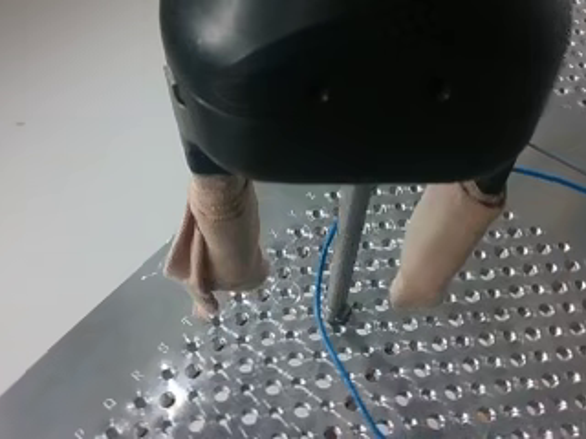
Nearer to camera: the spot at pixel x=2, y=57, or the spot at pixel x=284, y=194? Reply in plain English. The spot at pixel x=284, y=194 is closer to the camera.
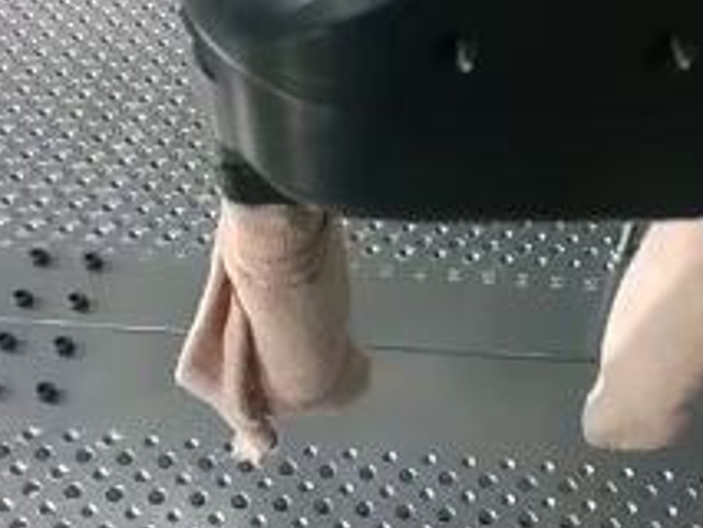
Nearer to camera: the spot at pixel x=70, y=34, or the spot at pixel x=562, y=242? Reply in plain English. The spot at pixel x=562, y=242 is closer to the camera.
